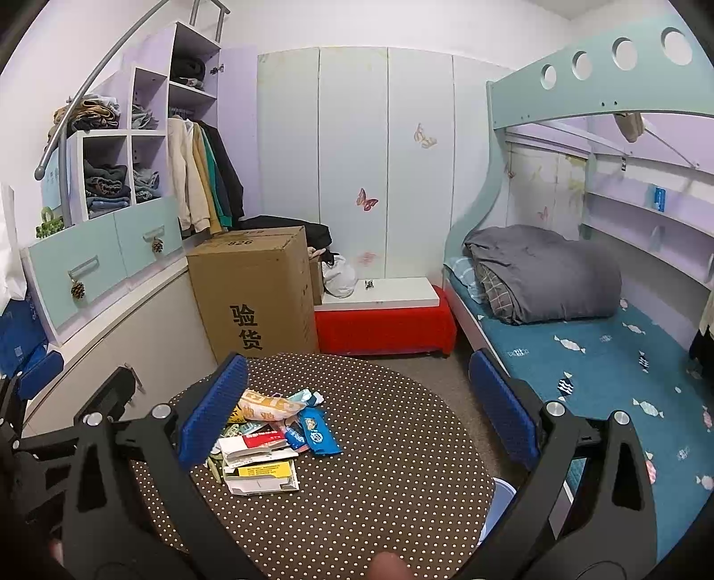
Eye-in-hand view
Input: Taking depth into account, what's the distance between the spot at column 418, row 275 and the spot at column 493, row 65, in meters?
Output: 1.51
Input: Taking depth into account, what's the distance between the spot at column 318, row 333 and the spot at column 406, row 267, in meters?
Output: 0.68
Input: Taking depth into account, what's the distance between the spot at column 480, row 228 and the spot at column 329, row 506, in meters?
Output: 1.67
Input: In this picture, how far from the camera is the spot at column 493, row 65, in meters?
Output: 1.20
Input: Distance of the spot at column 480, row 228 from the lens, in meters?
Output: 1.59
Input: From the camera, how far is the spot at column 458, row 204, in meters?
Output: 1.56
Input: Is the spot at column 406, row 267 less than 2 meters away from where the picture was taken?
Output: Yes
Input: Tell me whether the spot at column 329, row 506 is closer to the camera than the spot at column 318, row 333.
Output: Yes
